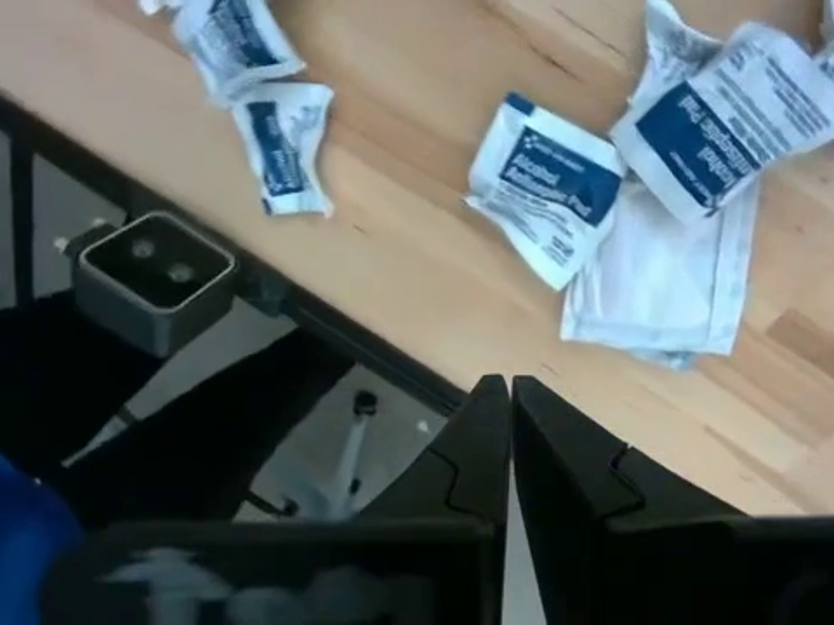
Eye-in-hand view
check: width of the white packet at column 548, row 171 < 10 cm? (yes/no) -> Yes.
